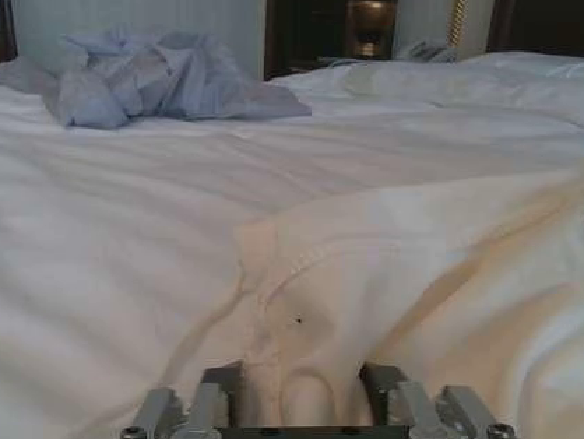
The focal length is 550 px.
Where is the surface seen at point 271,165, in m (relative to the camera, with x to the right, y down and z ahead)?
(-0.019, -0.049, 0.512)

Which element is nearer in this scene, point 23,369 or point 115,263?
point 23,369

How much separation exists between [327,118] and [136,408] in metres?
0.765

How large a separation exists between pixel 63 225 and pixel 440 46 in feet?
7.092

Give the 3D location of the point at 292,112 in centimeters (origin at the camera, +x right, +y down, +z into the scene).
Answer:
(0.0, -16.4, 86.4)

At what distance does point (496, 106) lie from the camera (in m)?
1.005

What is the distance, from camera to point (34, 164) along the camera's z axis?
47.9 cm

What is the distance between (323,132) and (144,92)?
244 mm

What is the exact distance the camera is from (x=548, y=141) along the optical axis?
727mm

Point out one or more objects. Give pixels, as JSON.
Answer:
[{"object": "cream fabric", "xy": [302, 372]}]

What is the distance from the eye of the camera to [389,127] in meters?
0.842

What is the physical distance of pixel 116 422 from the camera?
0.598 feet

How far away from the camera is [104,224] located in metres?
0.343

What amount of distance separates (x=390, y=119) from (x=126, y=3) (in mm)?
2628

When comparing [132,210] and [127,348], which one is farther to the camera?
[132,210]

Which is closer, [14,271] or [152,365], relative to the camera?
[152,365]

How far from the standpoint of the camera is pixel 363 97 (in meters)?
1.241

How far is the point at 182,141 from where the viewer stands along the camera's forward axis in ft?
1.961
